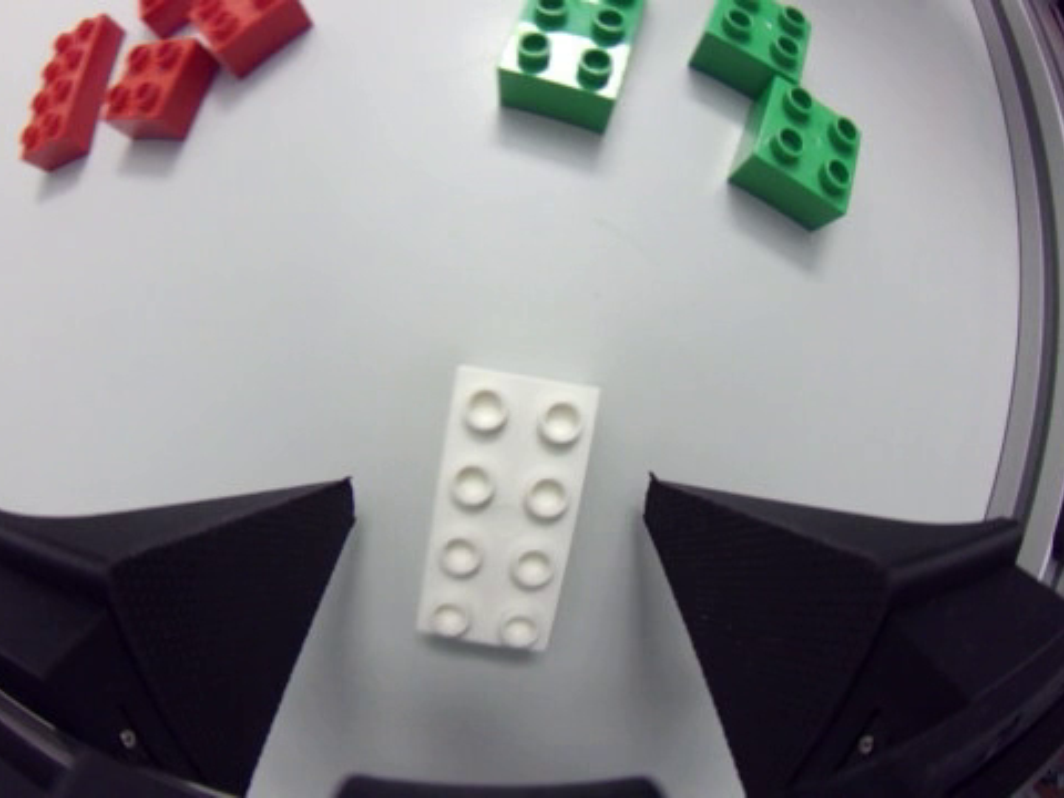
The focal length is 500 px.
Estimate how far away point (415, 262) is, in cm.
12.8
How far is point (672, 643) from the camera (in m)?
0.120
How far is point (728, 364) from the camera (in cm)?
12.3
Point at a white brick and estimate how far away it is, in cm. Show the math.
Pixel: (517, 553)
Endpoints: (433, 497), (575, 522)
Size in the image = √((575 - 433)² + (522 - 497)²) = 144 px
True size ≈ 3.1 cm
Depth = focal length · true size / size in the image = 500 · 3.1 / 144 = 10.8 cm
